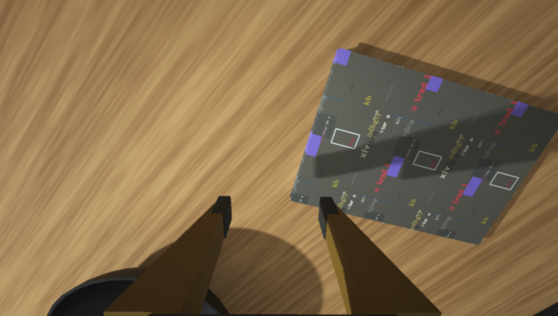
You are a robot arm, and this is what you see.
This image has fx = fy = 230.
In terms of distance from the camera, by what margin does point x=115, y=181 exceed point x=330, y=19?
1.9 inches.
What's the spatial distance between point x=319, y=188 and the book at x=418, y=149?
3.7 inches.
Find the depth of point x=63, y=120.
8.3 inches.
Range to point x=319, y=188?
8.7 inches.
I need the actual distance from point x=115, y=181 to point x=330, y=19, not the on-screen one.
9.6 inches.
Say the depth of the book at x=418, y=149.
8.2 inches.
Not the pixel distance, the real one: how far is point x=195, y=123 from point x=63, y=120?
4.6 inches.
